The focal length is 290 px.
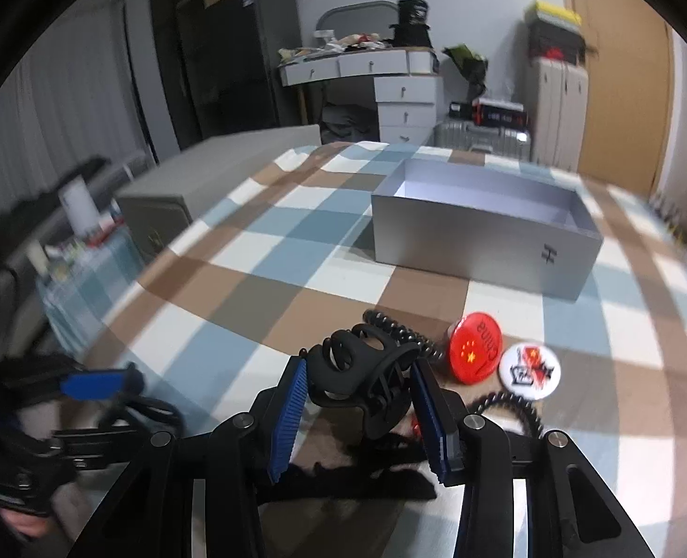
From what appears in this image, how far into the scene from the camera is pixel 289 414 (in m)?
0.09

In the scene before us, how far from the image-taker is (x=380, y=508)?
10.7 centimetres

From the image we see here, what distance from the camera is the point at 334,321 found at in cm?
20.5

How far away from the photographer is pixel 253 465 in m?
0.06

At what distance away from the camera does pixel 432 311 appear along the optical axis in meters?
0.20

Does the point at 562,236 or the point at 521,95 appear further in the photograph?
the point at 521,95

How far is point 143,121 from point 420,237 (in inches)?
130.02

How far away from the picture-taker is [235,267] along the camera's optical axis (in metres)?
0.27

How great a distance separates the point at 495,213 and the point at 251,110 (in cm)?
206.5

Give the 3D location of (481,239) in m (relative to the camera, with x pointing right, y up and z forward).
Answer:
(0.099, 0.030, 0.192)

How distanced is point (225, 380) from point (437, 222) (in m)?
0.19

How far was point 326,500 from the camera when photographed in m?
0.11

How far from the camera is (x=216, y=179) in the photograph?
39.4cm

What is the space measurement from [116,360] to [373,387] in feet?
0.79

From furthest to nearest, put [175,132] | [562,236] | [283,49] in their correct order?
[175,132] > [283,49] > [562,236]

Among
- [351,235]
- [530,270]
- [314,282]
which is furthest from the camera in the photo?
[351,235]

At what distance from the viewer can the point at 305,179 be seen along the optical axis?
0.42 metres

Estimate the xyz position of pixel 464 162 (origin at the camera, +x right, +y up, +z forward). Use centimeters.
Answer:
(20.4, 20.2, 43.3)

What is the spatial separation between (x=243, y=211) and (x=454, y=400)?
0.36 m

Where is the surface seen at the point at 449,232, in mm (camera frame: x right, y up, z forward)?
(77, 34, 200)

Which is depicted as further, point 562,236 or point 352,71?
point 352,71

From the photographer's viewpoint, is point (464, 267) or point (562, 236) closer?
point (562, 236)

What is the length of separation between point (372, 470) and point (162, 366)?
0.572 ft
